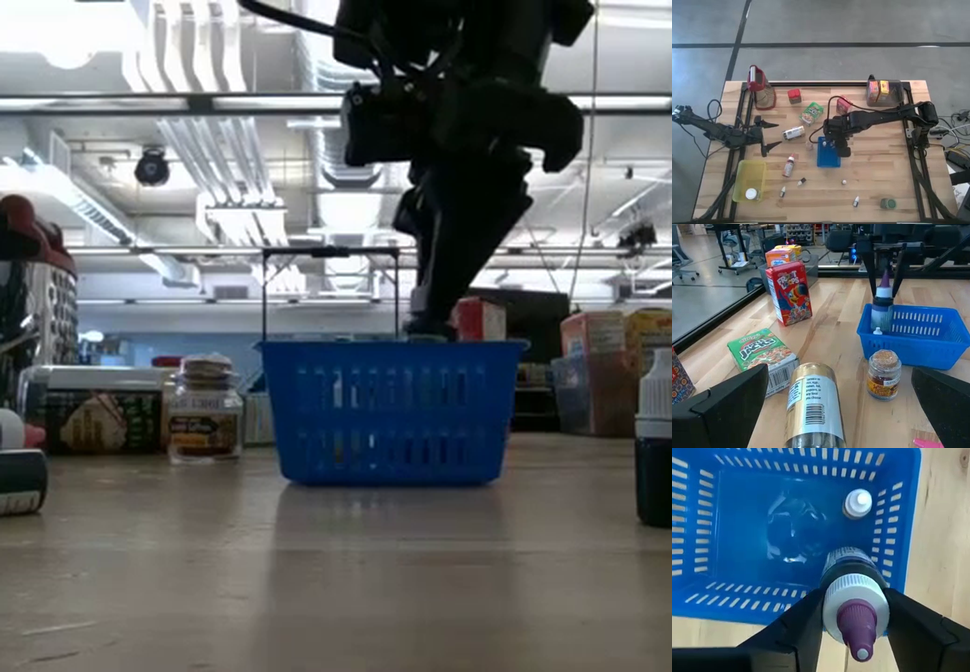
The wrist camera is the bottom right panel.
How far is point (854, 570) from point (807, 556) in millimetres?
91

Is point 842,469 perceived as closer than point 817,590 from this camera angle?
No

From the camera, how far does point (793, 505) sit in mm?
187

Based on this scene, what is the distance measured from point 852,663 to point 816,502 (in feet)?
0.46

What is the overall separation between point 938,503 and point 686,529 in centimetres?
19.1

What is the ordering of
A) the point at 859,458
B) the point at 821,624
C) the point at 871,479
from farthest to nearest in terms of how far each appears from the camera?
the point at 871,479 > the point at 859,458 > the point at 821,624

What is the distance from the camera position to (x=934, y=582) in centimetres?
18.9

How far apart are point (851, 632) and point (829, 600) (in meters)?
0.02

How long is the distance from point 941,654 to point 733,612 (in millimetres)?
117

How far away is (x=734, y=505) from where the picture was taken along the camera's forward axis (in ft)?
0.62

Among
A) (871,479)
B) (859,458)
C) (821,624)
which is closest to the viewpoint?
(821,624)

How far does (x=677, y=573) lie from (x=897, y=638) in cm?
14.6

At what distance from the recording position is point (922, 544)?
0.19m

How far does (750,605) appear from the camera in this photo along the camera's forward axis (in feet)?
0.49

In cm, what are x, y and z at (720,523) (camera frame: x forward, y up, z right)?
(19.1, 2.9, -8.0)

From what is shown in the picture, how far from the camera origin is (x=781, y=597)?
0.17m

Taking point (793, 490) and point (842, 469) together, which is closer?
point (842, 469)

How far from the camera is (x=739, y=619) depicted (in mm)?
139

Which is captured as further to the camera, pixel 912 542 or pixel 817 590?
pixel 912 542

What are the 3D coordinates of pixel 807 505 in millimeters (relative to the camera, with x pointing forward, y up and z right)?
(187, 43, -11)

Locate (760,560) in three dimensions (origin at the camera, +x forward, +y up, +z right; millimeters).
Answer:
(192, -1, -49)

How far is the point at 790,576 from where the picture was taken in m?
0.19

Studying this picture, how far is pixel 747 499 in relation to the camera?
0.618 ft
